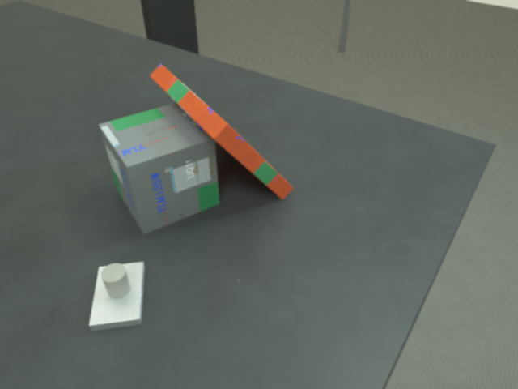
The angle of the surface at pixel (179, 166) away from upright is 0 degrees.
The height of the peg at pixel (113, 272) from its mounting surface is 2.4 centimetres.
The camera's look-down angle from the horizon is 41 degrees.
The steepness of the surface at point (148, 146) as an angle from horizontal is 0 degrees.
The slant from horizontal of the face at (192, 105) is 36 degrees.
